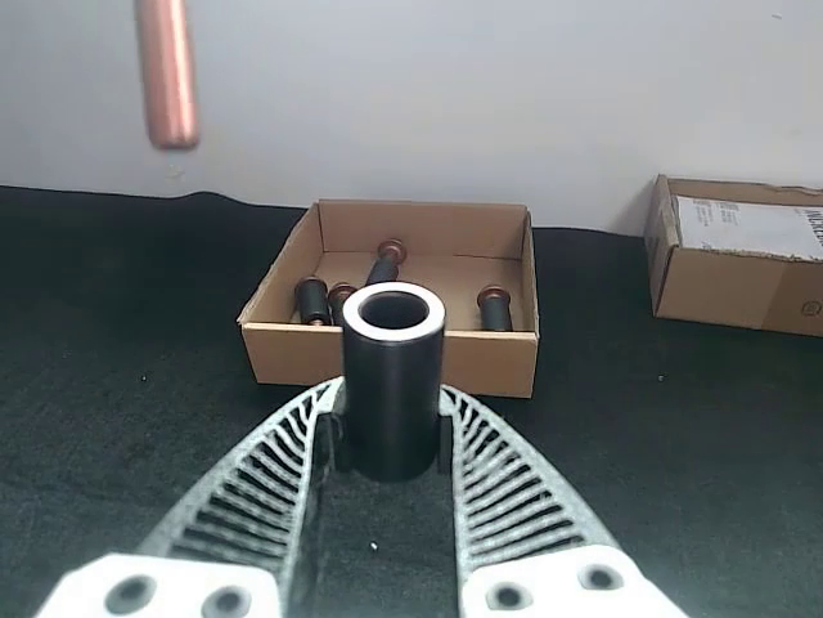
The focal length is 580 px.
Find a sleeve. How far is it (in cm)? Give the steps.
Position in the image: (392, 348)
Edge pixels: (343, 366), (441, 366)
Apparent size = 441 − 343 = 98 px
Physical size ≈ 1.8 cm
Distance from the camera = focal length × physical size ÷ apparent size = 580 × 1.8 ÷ 98 = 10.7 cm
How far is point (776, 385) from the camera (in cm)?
32.3
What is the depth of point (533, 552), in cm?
8.3
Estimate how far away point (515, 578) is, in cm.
7.5
